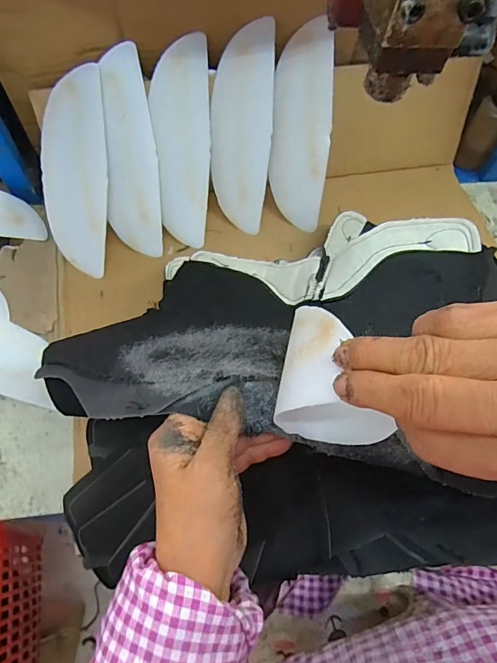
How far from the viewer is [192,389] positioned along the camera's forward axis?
276 mm

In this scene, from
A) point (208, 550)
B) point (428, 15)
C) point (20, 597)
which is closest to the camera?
point (428, 15)

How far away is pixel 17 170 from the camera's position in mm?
486

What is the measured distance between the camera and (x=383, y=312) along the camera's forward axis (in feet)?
1.06

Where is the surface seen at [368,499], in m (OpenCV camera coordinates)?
(0.088, 0.123, 0.306)

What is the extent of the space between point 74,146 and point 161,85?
0.12 m

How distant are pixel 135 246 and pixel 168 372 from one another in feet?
0.82

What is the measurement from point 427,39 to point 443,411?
0.15m

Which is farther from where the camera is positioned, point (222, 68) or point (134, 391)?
point (222, 68)

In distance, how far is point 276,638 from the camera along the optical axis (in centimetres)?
33.8

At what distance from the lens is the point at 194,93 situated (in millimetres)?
462

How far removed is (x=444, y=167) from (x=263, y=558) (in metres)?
0.55

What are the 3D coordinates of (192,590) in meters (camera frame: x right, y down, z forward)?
(-0.029, 0.135, 0.219)

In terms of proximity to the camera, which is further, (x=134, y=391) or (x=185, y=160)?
(x=185, y=160)

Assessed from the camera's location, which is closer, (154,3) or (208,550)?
(208,550)

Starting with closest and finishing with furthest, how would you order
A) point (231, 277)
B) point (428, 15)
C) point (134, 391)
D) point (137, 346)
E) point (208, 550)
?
1. point (428, 15)
2. point (208, 550)
3. point (134, 391)
4. point (137, 346)
5. point (231, 277)

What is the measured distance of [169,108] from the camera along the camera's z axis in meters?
0.46

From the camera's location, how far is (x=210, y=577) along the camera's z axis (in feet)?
0.74

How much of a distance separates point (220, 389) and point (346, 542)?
5.75 inches

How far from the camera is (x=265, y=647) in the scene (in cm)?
33.2

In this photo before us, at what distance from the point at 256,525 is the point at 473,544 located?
160 millimetres

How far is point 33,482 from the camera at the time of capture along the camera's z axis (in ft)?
1.30

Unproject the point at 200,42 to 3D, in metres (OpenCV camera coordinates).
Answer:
(-0.051, -0.308, 0.446)
